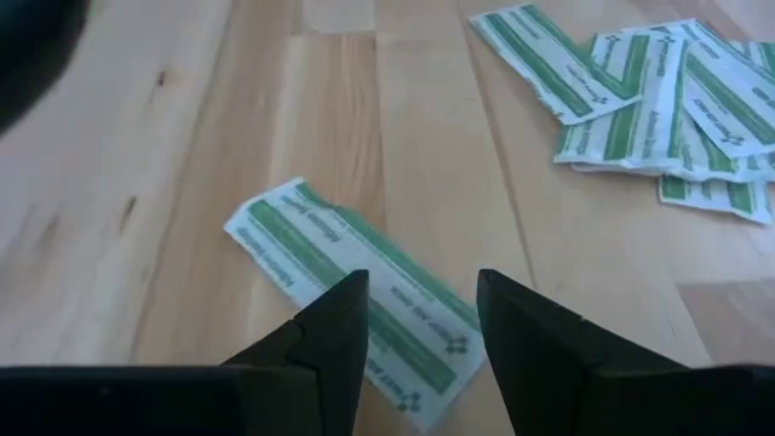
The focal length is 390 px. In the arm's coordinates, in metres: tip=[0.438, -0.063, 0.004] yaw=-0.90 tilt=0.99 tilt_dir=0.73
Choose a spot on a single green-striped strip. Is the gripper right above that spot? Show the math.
Single green-striped strip: at (394, 288)
Spot straight below the gripper: (427, 306)
Gap right in the image: about -0.010 m
Gap up in the image: about 0.007 m
Image right, in the arm's axes = (cos(yaw), sin(yaw)) = (cos(-0.90), sin(-0.90)) = (0.622, -0.783)
Image up, in the arm's axes = (-sin(yaw), cos(yaw)) = (0.783, 0.622)
Move = gap right * image right + gap up * image up = -0.010 * (0.622, -0.783) + 0.007 * (0.783, 0.622) = (-0.001, 0.012) m
New position = tip + move = (0.438, -0.063) + (-0.001, 0.012) = (0.437, -0.051) m
Length of the move = sqrt((-0.001)^2 + 0.012^2) = 0.012 m
Lined up (within 0.02 m)? 0.012 < 0.02, so yes
